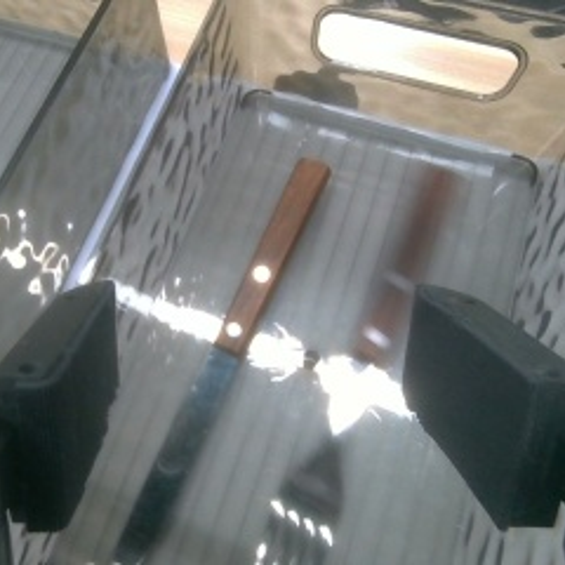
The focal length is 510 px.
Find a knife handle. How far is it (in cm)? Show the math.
Position in the image: (311, 173)
Endpoints: (227, 352), (316, 160)
Size in pixels = √((316 - 227)² + (352 - 160)²) = 212 px
Physical size ≈ 10.2 cm
Depth = focal length · physical size / size in pixels = 510 · 10.2 / 212 = 24.5 cm
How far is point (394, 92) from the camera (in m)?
0.24
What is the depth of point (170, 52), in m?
0.28
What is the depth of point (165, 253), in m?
0.23
